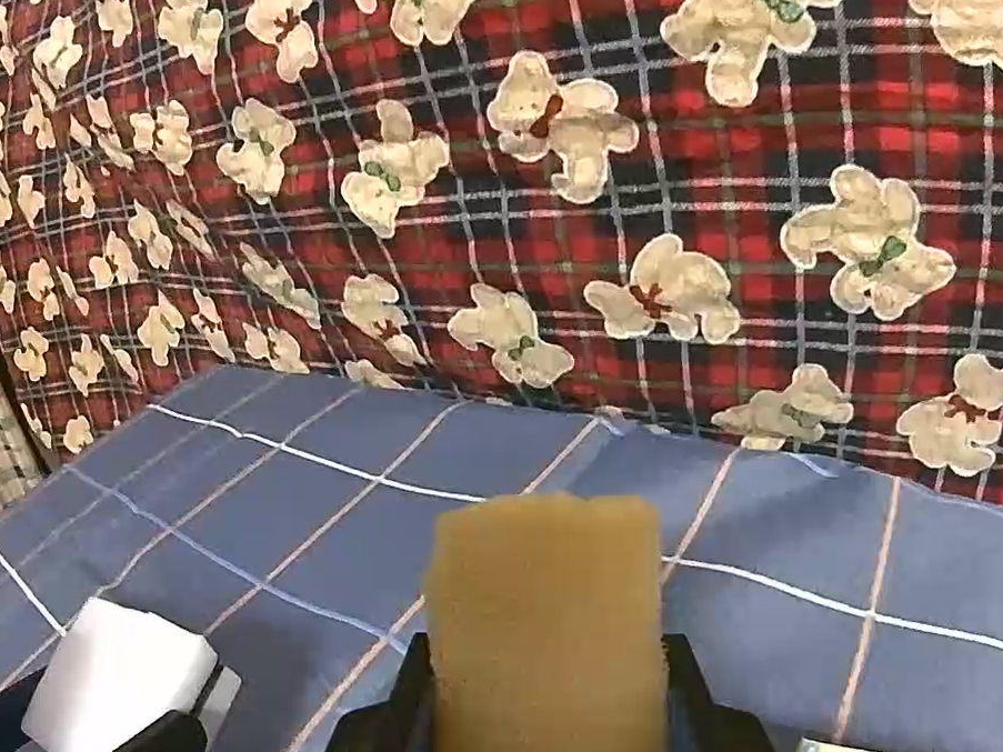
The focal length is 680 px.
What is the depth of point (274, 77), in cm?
32.3
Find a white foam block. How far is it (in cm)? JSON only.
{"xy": [120, 667], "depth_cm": 16.5}
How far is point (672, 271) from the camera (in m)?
0.308
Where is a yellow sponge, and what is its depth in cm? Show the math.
Pixel: (539, 587)
Opposite edges: (435, 680), (664, 675)
Size in the image = sqrt((664 - 435)**2 + (680 - 675)**2) = 229 px
Real size ~ 3.7 cm
Distance from the camera = focal length * real size / size in the image = 680 * 3.7 / 229 = 11.0 cm
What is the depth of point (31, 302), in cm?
65.3
